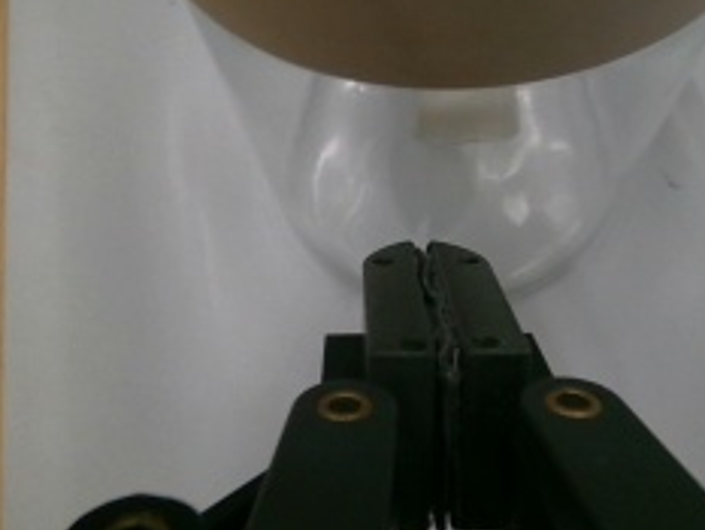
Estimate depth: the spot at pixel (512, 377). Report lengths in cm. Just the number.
7.5
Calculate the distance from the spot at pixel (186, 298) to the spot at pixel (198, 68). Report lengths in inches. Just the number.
2.5
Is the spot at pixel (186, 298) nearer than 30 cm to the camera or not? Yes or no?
Yes.
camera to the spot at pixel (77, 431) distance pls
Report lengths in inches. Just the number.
5.4
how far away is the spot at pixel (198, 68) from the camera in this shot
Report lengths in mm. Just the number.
170
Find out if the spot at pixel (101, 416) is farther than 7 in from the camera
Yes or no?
No.
